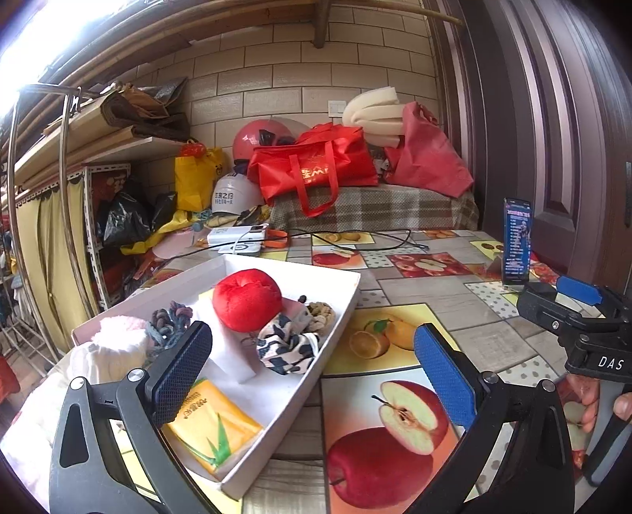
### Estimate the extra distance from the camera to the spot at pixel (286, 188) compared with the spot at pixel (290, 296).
approx. 14.4 inches

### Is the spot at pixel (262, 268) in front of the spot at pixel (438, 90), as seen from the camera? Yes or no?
yes

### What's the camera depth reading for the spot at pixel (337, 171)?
approx. 27.4 inches

